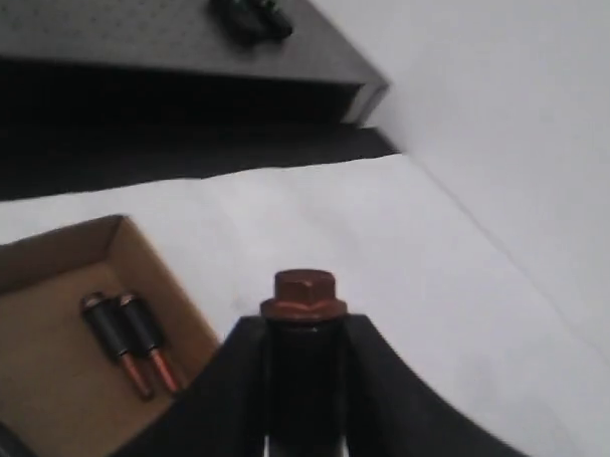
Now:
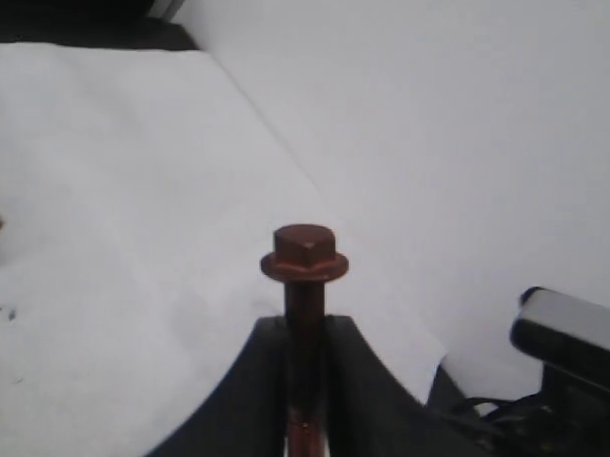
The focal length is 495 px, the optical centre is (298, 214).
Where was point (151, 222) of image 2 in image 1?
[454, 337]
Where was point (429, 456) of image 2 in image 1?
on the gripper
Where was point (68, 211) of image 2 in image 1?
hidden
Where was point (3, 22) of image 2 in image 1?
[303, 83]
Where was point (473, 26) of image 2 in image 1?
out of view
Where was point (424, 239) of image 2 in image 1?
out of view
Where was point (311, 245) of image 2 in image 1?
moved
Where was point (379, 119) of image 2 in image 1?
out of view
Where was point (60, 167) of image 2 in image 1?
[361, 264]
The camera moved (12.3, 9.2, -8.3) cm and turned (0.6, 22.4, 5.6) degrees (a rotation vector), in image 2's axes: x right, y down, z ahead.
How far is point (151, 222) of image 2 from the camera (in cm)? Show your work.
In image 1: (454, 337)
Lens distortion: small
With the camera's turn undone = (454, 337) rotated by (-0.6, -22.4, -5.6) degrees = (267, 331)
Parallax in x = 267 - 151 = 116 px
Pixels from centre = 267 - 298 = -31 px
Depth = (focal length * move right - pixels from centre * move ahead) / parallax = (495 * 12.3 - (-31) * (-8.3)) / 116 = (6088.5 - 257.3) / 116 = 5831.2 / 116 = 50.3 cm
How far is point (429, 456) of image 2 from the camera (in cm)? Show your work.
In image 1: it moves with the camera, so can't triangulate
Depth ≈ 6.4 cm
